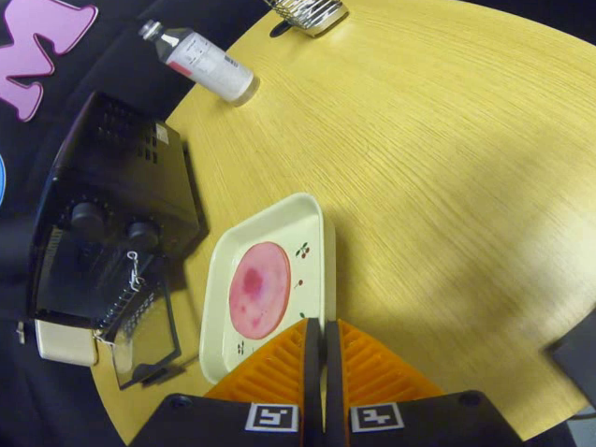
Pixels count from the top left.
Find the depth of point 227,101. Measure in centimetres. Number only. 39.9
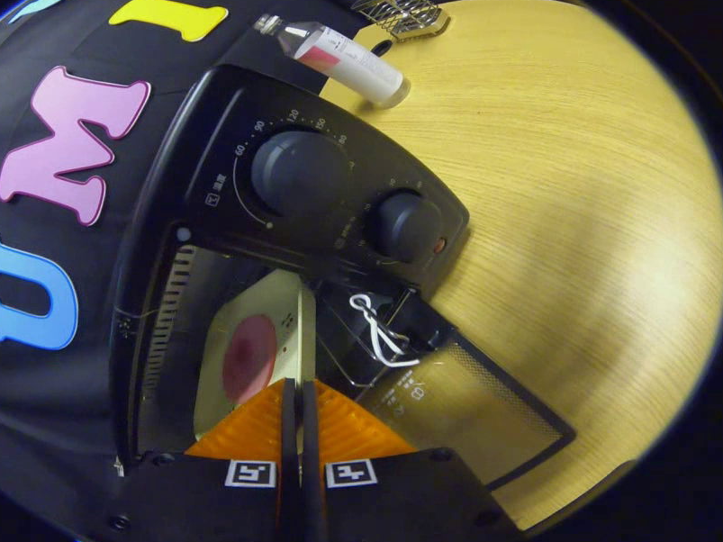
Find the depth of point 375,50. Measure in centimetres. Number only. 34.4
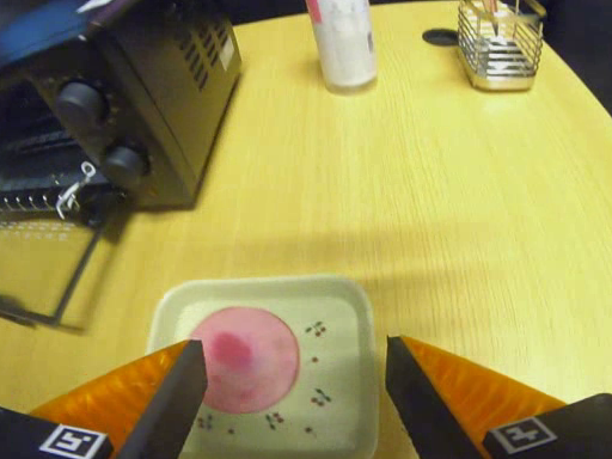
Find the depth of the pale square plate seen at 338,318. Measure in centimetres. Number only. 24.4
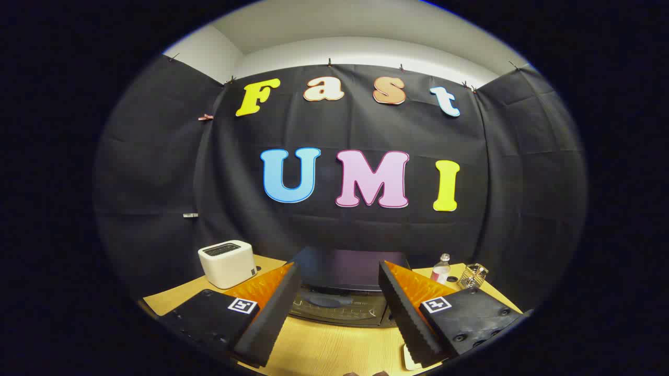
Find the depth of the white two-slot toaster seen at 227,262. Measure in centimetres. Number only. 43.3
